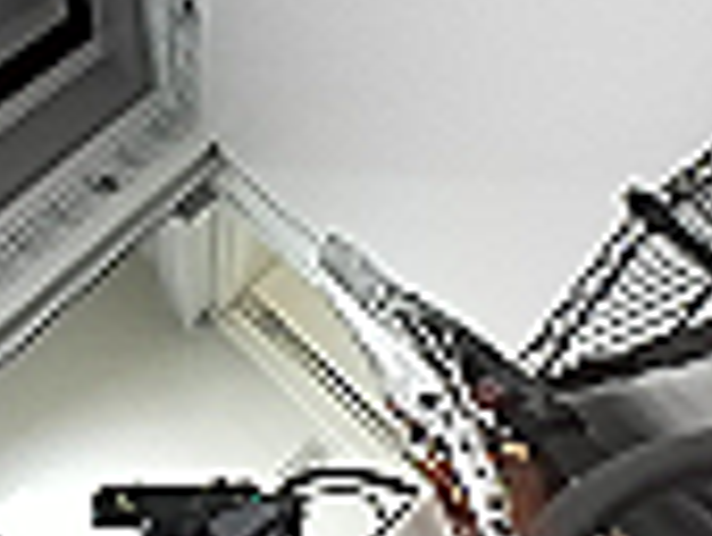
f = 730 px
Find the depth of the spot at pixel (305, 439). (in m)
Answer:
3.044
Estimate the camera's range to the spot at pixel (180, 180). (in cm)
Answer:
173.9
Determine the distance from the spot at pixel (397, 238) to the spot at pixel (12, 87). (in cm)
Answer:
99.5
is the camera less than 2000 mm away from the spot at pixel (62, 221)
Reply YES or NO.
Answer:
YES
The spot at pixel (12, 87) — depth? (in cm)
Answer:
173.0
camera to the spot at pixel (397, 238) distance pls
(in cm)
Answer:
146.2
